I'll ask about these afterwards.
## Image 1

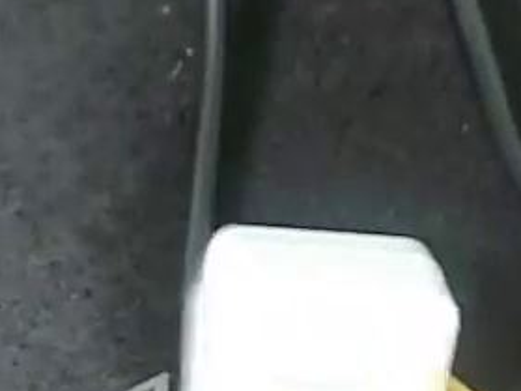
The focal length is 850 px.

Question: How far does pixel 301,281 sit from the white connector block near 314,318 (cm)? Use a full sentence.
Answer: As the crow flies, the white connector block near 314,318 to pixel 301,281 is 0.5 centimetres.

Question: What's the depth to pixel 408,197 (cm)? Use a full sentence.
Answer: The distance between the lens and pixel 408,197 is 11.1 centimetres.

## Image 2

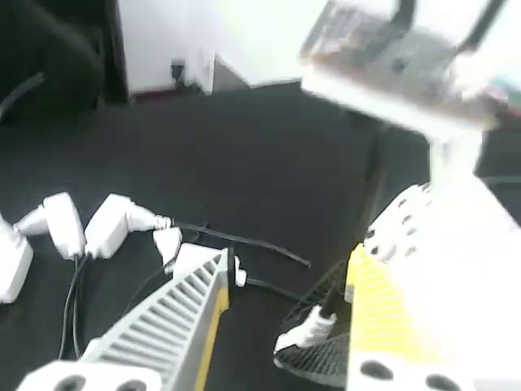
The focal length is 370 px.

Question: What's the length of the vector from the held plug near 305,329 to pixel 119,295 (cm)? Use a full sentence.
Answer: A string stretched from the held plug near 305,329 to pixel 119,295 would measure 16.9 centimetres.

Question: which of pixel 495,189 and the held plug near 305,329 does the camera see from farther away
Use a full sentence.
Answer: Measured from the camera, the farther of pixel 495,189 and the held plug near 305,329 is pixel 495,189.

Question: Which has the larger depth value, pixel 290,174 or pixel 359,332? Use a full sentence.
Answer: Ranking pixel 290,174 and pixel 359,332 by depth, the farther comes out as pixel 290,174.

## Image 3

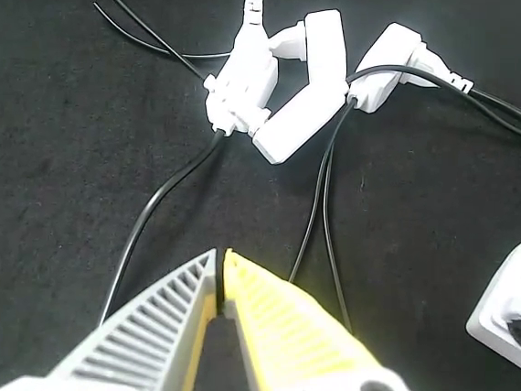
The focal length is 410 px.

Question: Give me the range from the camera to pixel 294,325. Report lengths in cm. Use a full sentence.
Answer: Pixel 294,325 appears at a camera distance of 9.8 centimetres.

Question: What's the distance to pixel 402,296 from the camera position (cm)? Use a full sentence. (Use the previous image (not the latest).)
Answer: Pixel 402,296 is at a depth of 9.9 centimetres.

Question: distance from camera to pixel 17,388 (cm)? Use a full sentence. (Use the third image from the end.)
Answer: The camera depth at pixel 17,388 is 12.1 centimetres.

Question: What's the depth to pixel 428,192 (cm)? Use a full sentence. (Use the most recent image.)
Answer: Measured from the camera, pixel 428,192 is 22.4 centimetres away.

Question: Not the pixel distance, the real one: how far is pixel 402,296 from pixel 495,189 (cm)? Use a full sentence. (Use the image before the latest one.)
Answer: A straight line from pixel 402,296 to pixel 495,189 would be 39.6 centimetres long.

